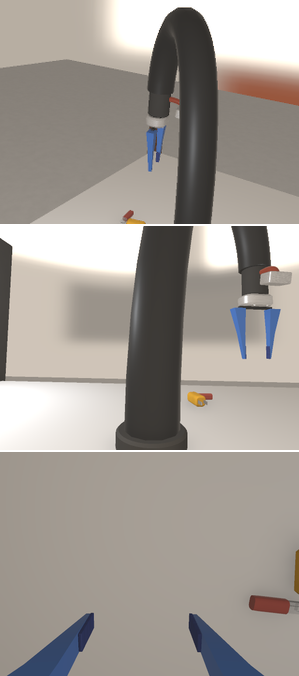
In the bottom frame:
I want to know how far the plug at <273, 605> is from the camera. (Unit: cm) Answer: Maybe 25.3 centimeters.
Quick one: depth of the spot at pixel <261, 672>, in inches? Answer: Somewhere near 11.1 inches.
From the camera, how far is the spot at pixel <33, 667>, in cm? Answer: Estimated at 10.3 centimeters.
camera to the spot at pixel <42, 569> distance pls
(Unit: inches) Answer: Estimated at 10.3 inches.
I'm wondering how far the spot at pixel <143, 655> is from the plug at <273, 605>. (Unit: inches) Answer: Close to 5.6 inches.
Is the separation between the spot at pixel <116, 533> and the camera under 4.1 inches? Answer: No.
